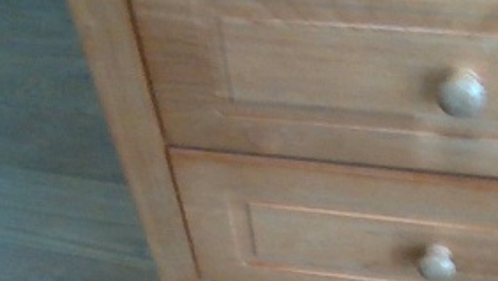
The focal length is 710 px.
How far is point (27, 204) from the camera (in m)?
0.804
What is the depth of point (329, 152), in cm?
44.2
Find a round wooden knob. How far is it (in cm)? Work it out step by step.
Position in the image: (461, 94)
Endpoints: (438, 93), (486, 93)
Apparent span = 486 - 438 = 48 px
Physical span ~ 2.5 cm
Depth = focal length * physical span / apparent span = 710 * 2.5 / 48 = 37.0 cm
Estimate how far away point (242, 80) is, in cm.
41.1
